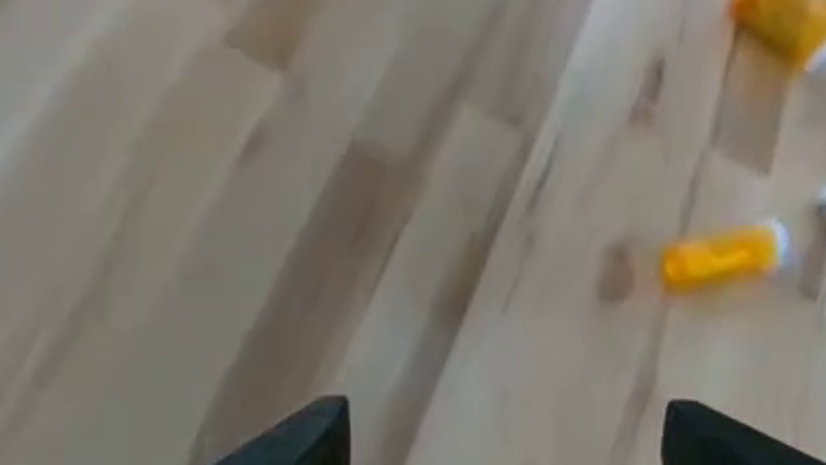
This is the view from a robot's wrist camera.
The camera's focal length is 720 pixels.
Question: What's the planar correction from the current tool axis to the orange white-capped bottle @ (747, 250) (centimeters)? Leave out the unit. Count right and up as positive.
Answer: [+13.9, -4.1]

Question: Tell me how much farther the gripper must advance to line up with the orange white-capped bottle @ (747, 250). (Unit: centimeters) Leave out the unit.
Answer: 25.9

